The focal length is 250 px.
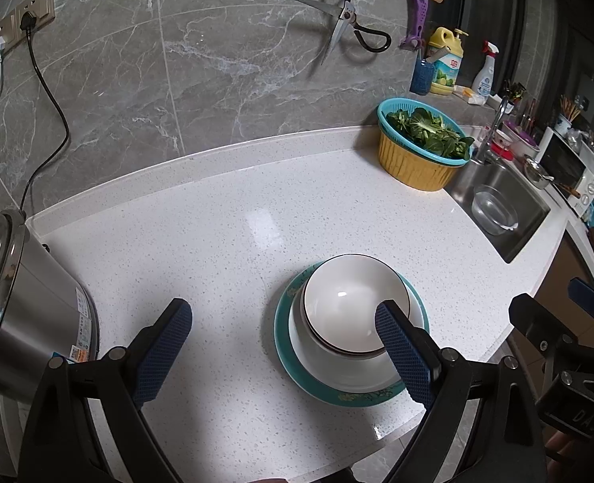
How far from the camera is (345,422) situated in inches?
9.70

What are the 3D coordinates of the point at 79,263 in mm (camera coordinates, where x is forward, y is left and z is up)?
(342, 421, -44)

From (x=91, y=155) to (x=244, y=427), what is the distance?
54.0 cm

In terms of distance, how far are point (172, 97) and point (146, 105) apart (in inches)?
2.04

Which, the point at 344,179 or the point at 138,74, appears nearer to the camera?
the point at 138,74

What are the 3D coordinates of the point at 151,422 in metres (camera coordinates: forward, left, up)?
(0.214, 0.184, -0.235)

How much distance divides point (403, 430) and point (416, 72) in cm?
80.7

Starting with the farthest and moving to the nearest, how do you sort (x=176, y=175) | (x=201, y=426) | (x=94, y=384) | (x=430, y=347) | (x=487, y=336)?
(x=176, y=175)
(x=487, y=336)
(x=201, y=426)
(x=430, y=347)
(x=94, y=384)

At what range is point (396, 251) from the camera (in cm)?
42.8

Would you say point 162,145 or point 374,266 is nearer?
point 374,266

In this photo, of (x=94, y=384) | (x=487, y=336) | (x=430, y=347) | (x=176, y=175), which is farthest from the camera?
(x=176, y=175)

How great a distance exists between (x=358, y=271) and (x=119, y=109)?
1.585 feet

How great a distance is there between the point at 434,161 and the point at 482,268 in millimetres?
254

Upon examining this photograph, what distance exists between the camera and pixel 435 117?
51.4 cm

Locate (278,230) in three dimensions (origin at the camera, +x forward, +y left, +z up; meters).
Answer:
(0.432, 0.032, 0.020)

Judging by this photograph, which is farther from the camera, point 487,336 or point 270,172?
point 270,172

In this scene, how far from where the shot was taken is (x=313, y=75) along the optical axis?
1.448 feet

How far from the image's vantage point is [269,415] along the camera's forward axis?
0.815 feet

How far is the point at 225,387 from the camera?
0.868 ft

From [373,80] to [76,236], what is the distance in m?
0.79

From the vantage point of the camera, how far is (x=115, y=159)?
1.261 feet

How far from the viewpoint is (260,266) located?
38.2cm

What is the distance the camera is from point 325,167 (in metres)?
0.57
